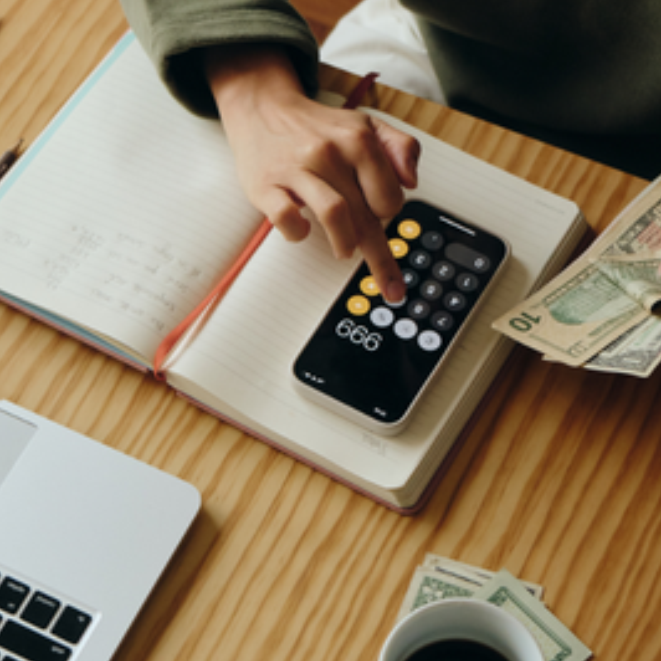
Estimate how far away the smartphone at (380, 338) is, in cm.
73.5
